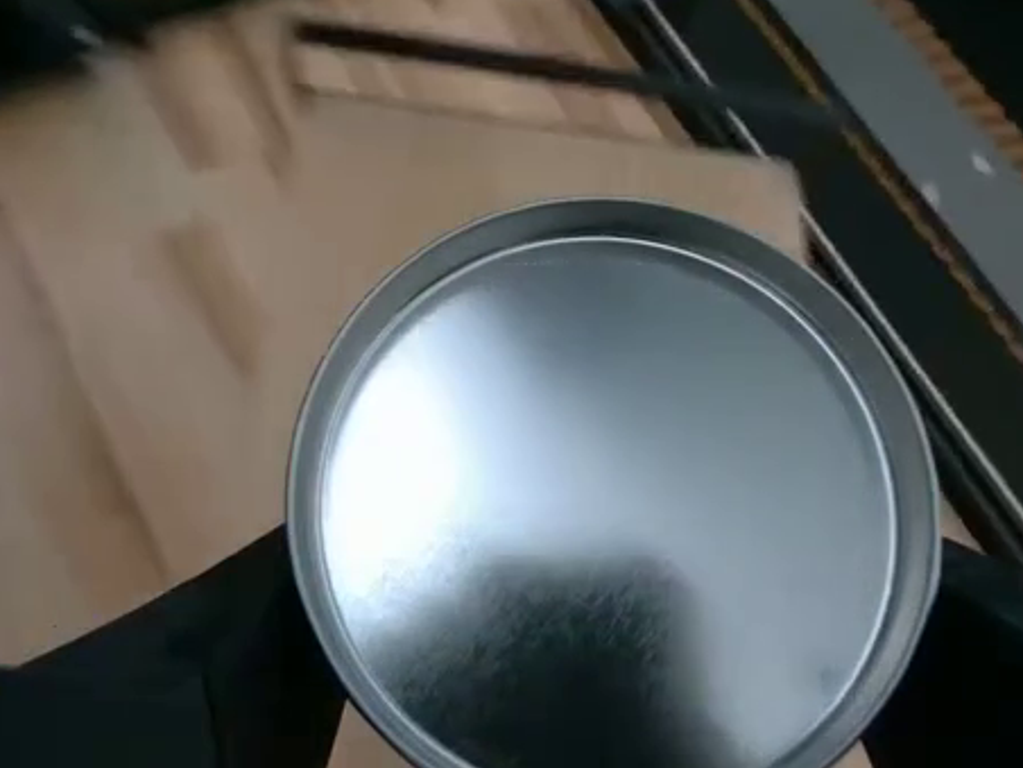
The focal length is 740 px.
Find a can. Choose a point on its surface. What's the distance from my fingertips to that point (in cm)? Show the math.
Where the fingertips would meet: pixel (594, 514), depth ≈ 10.9 cm
Can: pixel (612, 492), depth ≈ 7.9 cm
Forward = object depth − fingertip depth = 7.9 − 10.9 = -3.0 cm
Right of the fingertips ≈ -0.1 cm
Down from the fingertips ≈ -0.7 cm
Straight-line distance = √(forward² + right² + down²) = √((-3.0)² + (-0.1)² + (-0.7)²) = 3.1 cm
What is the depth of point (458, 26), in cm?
48.0
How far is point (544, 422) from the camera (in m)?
0.08
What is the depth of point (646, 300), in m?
0.09
